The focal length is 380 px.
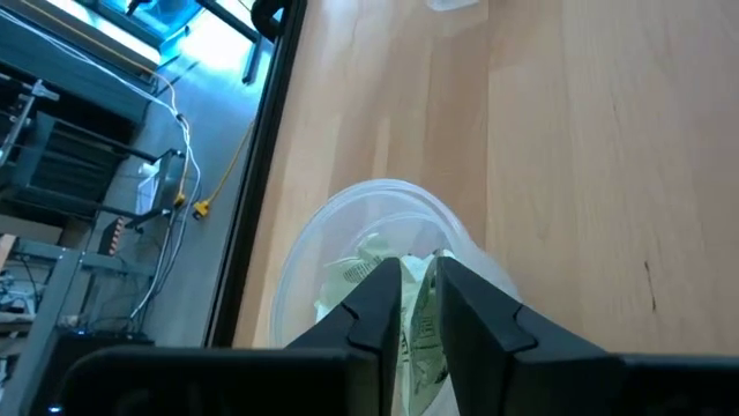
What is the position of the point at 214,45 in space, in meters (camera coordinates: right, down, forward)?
(-1.522, -1.592, 3.553)

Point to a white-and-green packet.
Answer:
[422,346]

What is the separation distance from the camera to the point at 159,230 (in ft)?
9.579

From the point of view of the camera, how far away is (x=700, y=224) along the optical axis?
0.148 meters

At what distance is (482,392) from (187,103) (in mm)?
4031

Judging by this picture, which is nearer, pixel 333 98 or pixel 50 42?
pixel 333 98

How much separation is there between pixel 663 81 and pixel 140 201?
141.91 inches

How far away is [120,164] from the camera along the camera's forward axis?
3422mm

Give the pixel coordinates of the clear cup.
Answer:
[381, 231]

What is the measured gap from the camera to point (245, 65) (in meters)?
2.888

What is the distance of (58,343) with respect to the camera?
7.215 ft

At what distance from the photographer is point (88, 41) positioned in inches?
148.62

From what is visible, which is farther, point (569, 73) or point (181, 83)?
point (181, 83)

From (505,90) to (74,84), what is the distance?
447.5 centimetres

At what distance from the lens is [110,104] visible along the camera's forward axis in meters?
3.663

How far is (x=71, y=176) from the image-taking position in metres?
2.852

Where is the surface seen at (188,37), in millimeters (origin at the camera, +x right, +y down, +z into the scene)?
(-2087, -1975, 4195)

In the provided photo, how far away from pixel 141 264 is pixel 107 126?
67.54 inches

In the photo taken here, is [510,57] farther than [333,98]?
No
